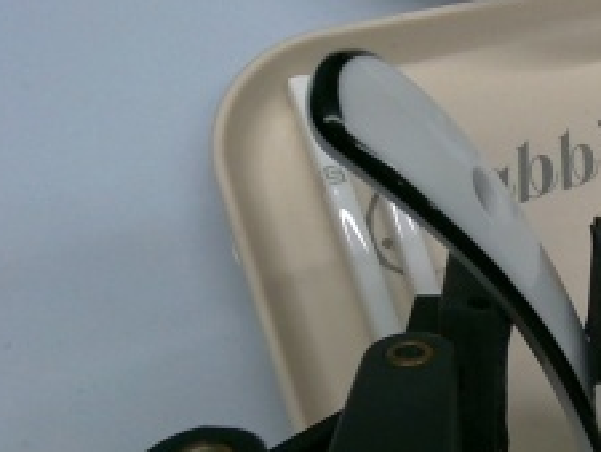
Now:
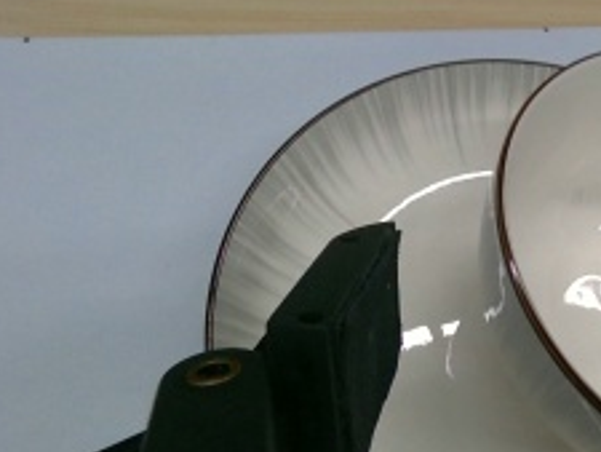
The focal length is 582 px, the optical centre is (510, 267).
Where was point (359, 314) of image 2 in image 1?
on the gripper
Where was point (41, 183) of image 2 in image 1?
out of view
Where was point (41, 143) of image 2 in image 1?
out of view
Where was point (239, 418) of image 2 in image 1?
on the gripper
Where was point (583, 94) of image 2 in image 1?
out of view
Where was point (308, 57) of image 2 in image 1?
out of view
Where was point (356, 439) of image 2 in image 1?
on the gripper
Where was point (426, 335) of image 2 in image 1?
out of view
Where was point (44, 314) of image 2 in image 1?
out of view
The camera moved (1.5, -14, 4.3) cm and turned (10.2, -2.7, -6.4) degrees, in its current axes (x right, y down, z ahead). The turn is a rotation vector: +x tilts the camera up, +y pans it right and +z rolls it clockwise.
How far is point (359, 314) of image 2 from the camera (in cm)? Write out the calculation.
In image 1: it moves with the camera, so can't triangulate
Estimated depth: about 7.9 cm
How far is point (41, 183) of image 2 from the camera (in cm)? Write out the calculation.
In image 1: out of view, so can't triangulate
Estimated depth: about 18.1 cm
